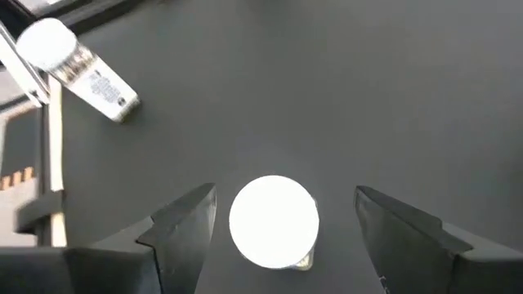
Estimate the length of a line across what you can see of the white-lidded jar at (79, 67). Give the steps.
Physical size: about 4.2 cm
Opposite edges: (64, 86), (93, 52)
Size in the image = sqrt((93 - 64)^2 + (86 - 52)^2) = 45 px
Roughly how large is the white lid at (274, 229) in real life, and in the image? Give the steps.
Physical size: about 4.5 cm
Opposite edges: (274, 175), (274, 268)
Size in the image = 268 - 175 = 93 px
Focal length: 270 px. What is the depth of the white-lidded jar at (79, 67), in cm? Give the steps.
Distance = focal length * physical size / size in the image = 270 * 4.2 / 45 = 25.2 cm
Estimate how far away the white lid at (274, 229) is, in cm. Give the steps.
Distance = focal length * physical size / size in the image = 270 * 4.5 / 93 = 13.1 cm
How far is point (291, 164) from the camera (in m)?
0.255
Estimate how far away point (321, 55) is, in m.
0.300
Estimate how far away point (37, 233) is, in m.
0.278
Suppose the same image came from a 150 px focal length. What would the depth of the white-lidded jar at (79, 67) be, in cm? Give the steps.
Distance = focal length * physical size / size in the image = 150 * 4.2 / 45 = 14.0 cm
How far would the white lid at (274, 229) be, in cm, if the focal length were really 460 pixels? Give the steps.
Distance = focal length * physical size / size in the image = 460 * 4.5 / 93 = 22.3 cm
